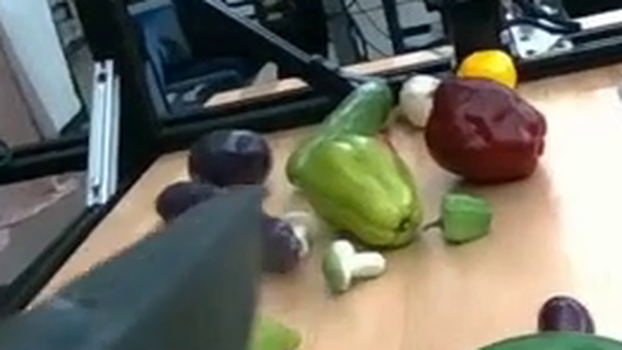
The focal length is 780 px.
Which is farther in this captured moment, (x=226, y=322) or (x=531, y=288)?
(x=531, y=288)

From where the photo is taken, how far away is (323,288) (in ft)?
1.62

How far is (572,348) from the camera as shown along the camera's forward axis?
26.3 cm

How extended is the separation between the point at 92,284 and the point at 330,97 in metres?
0.76

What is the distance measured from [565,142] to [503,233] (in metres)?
0.13

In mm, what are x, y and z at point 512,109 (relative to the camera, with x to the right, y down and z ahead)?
(144, -47, 544)

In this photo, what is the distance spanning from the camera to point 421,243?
20.19 inches

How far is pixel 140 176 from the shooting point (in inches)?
33.15

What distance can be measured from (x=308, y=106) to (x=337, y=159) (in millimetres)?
299

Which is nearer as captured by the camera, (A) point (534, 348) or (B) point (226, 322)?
(B) point (226, 322)

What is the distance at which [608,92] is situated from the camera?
65.5 cm

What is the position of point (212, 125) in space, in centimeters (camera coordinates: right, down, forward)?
(-10.3, -5.5, 85.9)

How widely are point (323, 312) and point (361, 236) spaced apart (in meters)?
0.07

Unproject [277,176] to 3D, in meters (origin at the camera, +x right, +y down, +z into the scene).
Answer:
(-0.027, -0.001, 0.694)

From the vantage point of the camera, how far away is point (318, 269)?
1.695ft

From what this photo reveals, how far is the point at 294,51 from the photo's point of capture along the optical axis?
81.3 cm

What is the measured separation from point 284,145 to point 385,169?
0.28 metres

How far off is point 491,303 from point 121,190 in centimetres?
47.6

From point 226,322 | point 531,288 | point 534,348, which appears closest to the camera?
point 226,322

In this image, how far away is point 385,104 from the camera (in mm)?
731

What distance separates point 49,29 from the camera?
3.68 meters

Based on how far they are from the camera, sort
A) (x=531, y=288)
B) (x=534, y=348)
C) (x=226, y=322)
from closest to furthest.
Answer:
1. (x=226, y=322)
2. (x=534, y=348)
3. (x=531, y=288)
